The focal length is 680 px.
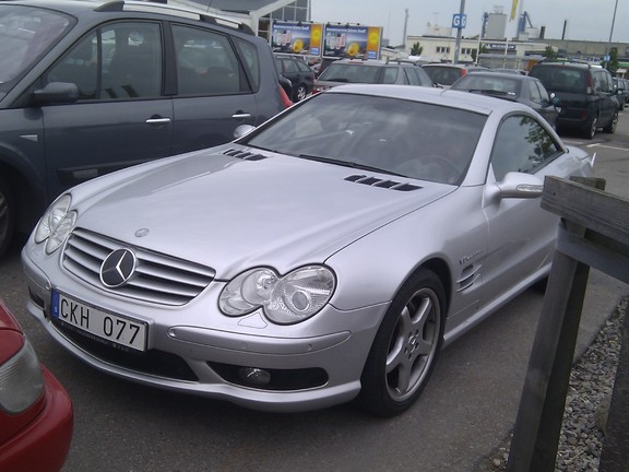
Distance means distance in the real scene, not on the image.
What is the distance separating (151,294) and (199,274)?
0.21 meters

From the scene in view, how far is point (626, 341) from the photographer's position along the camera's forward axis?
2188 millimetres

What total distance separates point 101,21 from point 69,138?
91cm

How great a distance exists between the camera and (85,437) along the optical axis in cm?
277

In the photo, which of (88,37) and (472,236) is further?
(88,37)

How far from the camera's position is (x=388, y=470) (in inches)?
108

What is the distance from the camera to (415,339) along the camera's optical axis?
3123 millimetres

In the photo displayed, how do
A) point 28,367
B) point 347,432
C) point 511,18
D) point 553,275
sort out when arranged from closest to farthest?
point 28,367
point 553,275
point 347,432
point 511,18

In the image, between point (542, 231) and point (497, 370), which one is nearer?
point (497, 370)

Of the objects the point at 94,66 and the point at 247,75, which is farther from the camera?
the point at 247,75

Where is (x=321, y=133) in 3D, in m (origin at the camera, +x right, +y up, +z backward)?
(0.04, 0.64, -4.27)

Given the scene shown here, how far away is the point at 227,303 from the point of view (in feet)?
8.63

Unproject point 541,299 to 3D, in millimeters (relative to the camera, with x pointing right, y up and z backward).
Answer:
(1655, -467, -4980)

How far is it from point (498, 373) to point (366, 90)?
204cm

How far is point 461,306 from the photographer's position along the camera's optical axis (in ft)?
11.5

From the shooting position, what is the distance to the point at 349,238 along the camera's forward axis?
290 centimetres

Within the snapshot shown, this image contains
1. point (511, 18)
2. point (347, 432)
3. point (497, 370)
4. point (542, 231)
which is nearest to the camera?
point (347, 432)

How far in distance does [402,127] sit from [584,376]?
5.80 ft

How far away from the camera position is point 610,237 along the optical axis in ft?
7.06

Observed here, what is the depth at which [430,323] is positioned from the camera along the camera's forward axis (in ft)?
10.8

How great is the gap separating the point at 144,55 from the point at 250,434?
3305 millimetres

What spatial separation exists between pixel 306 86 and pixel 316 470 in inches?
912

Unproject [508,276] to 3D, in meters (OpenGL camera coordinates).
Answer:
(1.14, -0.24, -4.02)
